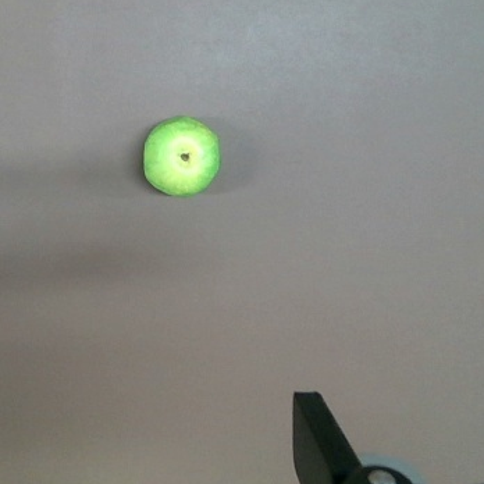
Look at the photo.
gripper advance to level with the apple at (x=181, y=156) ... 35.4 centimetres.
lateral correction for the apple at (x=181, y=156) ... Right.
